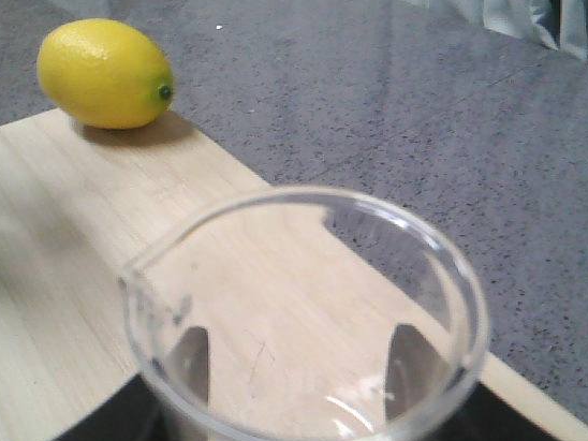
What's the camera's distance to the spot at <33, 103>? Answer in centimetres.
~40.6 centimetres.
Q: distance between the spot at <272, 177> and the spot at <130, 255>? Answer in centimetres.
~10.9 centimetres.
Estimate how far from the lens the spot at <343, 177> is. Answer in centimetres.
~32.8 centimetres.
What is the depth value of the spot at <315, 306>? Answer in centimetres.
~14.2 centimetres.
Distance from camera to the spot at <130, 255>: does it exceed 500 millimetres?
No.
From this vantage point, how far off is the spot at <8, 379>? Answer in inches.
~7.9 inches.
